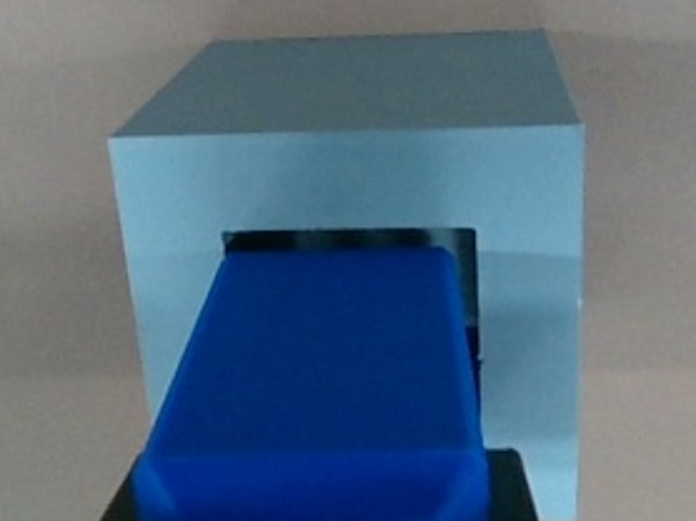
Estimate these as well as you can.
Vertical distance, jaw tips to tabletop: 12 centimetres
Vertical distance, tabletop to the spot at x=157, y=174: 8 centimetres
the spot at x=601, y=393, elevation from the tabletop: 0 centimetres
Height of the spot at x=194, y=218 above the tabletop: 8 centimetres
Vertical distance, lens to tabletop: 25 centimetres
